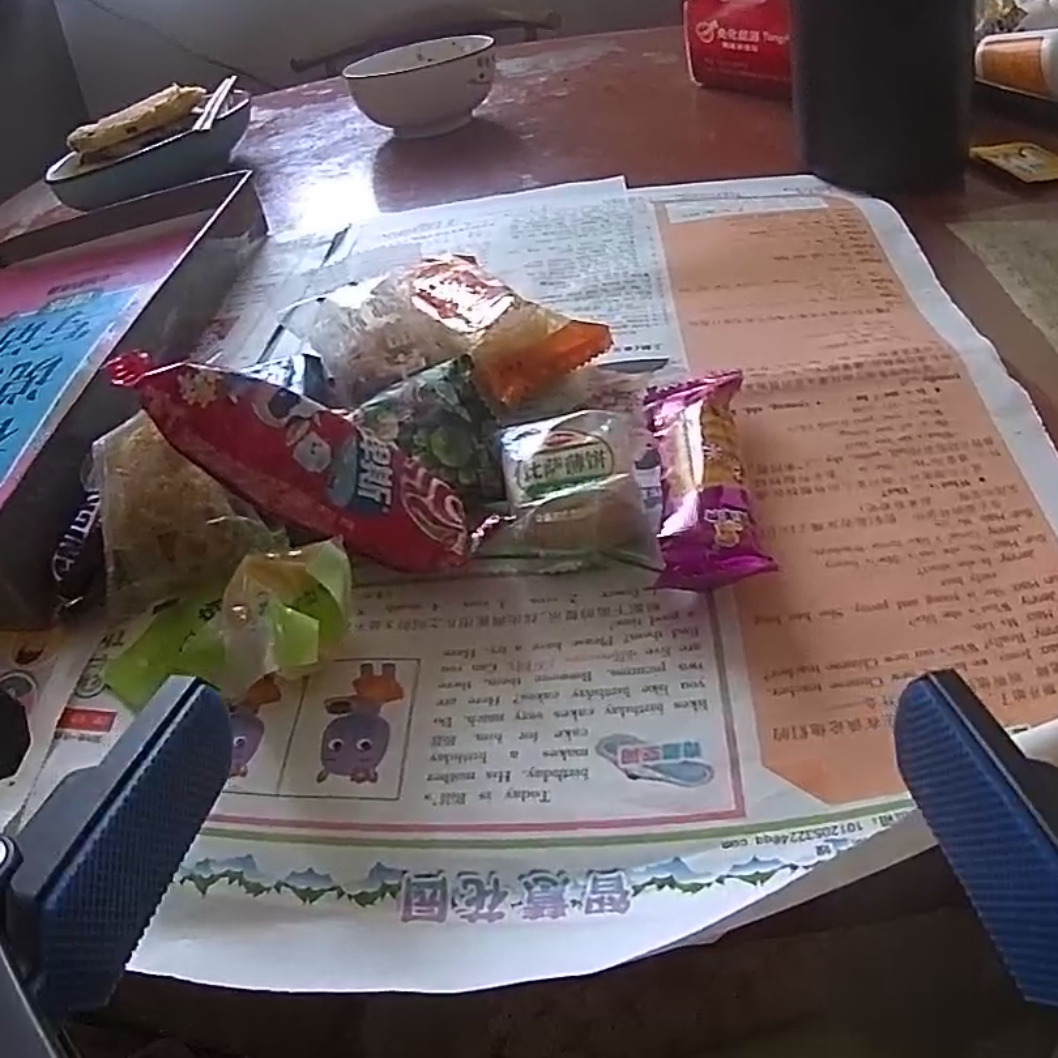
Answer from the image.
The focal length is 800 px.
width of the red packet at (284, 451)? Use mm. 32
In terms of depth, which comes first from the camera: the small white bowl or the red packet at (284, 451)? red packet
